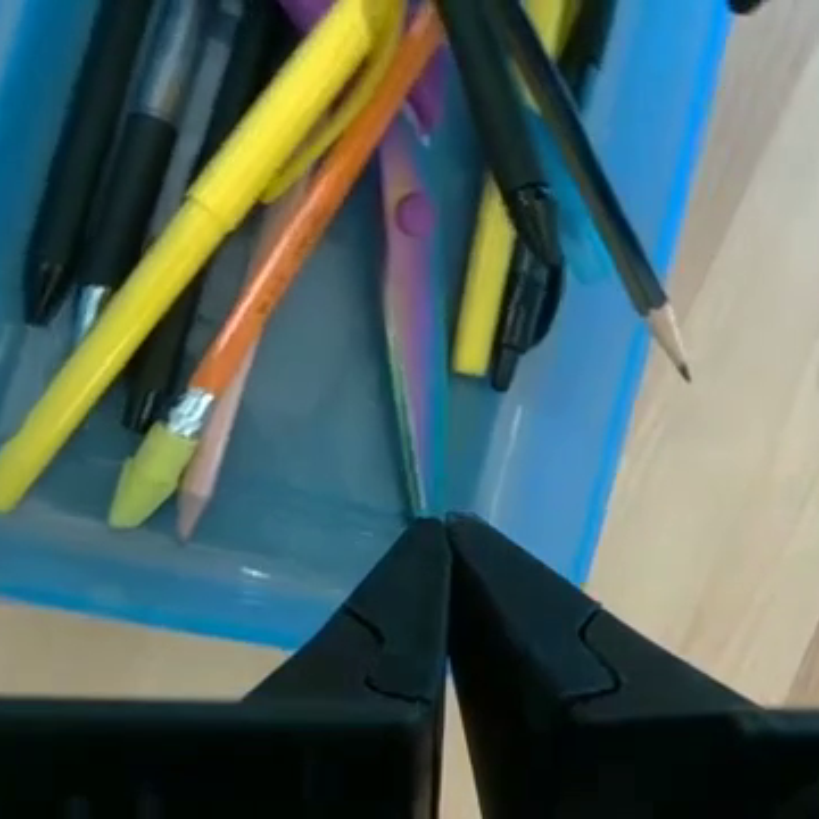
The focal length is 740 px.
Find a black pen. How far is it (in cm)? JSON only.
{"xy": [123, 203], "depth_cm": 15.8}
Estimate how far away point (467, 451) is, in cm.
19.7
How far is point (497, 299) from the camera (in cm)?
18.8
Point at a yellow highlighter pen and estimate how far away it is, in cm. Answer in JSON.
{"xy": [326, 60], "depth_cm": 15.3}
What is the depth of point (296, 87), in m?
0.153
